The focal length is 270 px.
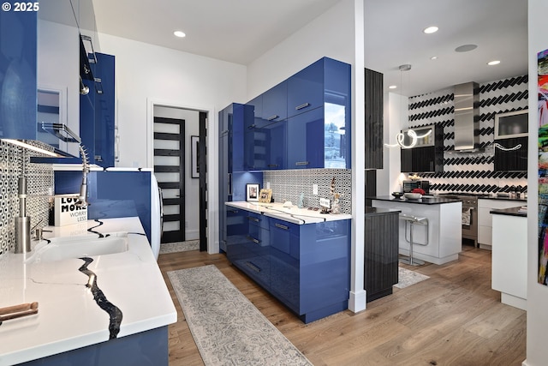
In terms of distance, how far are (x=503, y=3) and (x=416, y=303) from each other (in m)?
3.26

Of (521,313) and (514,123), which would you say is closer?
(521,313)

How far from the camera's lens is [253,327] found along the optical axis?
7.44ft

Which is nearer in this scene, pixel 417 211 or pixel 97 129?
pixel 97 129

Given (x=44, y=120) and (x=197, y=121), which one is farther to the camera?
(x=197, y=121)

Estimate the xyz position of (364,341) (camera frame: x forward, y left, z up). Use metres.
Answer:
(2.10, -0.69, -1.21)

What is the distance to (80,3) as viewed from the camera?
124 centimetres

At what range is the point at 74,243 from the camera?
1.67m

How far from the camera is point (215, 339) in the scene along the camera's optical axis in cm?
212

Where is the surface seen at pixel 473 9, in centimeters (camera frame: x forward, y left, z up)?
(301, -219, 190)

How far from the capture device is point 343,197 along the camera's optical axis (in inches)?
107

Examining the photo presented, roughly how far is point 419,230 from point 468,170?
2457mm

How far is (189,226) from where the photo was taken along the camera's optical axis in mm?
5441

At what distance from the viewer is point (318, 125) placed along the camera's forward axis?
2.51 metres

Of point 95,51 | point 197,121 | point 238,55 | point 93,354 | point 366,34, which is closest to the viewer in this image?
point 93,354

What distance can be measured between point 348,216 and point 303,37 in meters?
2.24

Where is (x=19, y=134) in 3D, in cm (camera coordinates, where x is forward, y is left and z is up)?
(65, 60, 11)

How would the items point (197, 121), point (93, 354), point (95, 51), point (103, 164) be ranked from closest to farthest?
point (93, 354)
point (95, 51)
point (103, 164)
point (197, 121)

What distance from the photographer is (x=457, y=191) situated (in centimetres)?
564

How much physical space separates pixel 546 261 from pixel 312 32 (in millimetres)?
2940

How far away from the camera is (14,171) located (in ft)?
4.44

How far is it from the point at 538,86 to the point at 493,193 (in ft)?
14.2

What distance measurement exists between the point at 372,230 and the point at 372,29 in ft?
8.18
